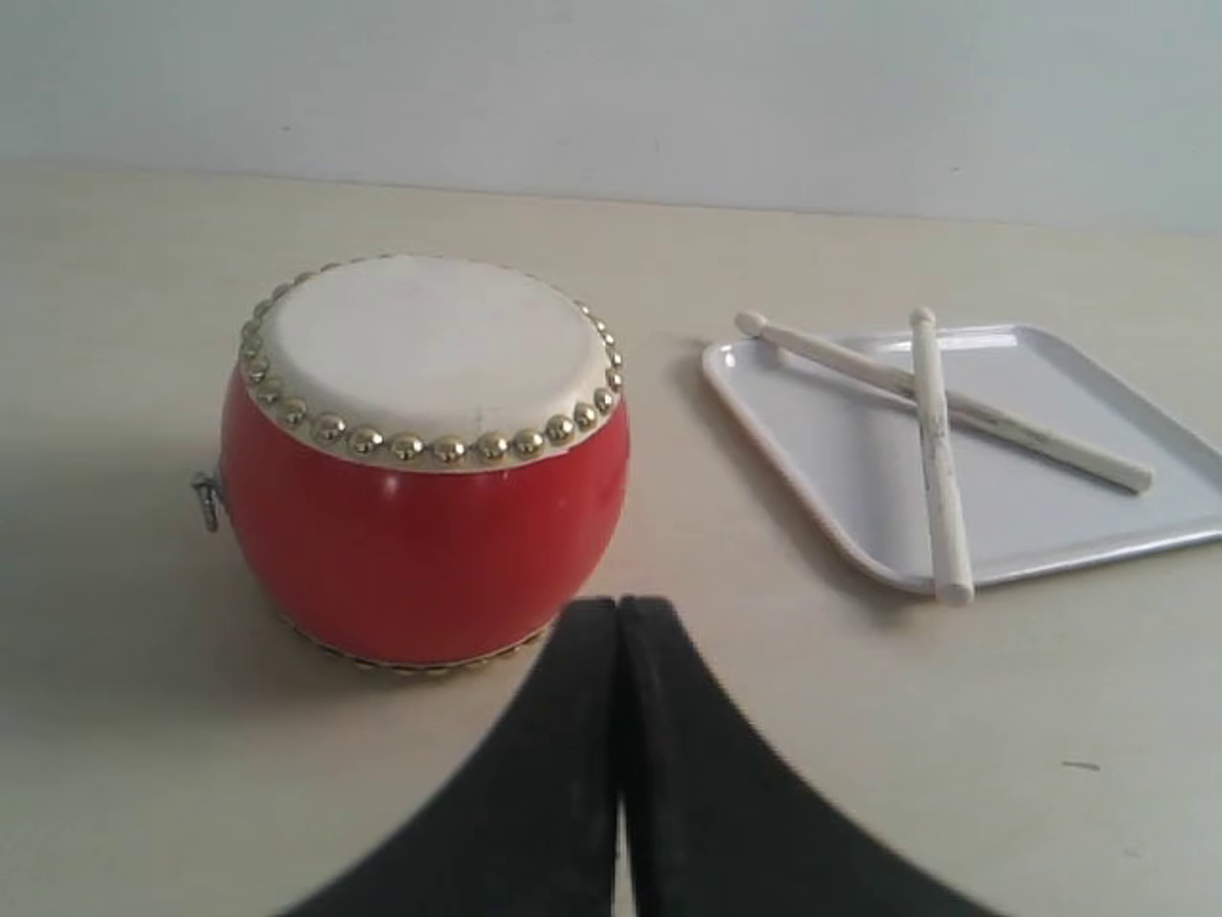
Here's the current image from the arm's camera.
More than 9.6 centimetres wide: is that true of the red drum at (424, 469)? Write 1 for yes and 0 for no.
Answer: 1
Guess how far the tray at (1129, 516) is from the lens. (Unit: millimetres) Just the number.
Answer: 459
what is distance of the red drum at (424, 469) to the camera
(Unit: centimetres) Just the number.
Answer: 26.7
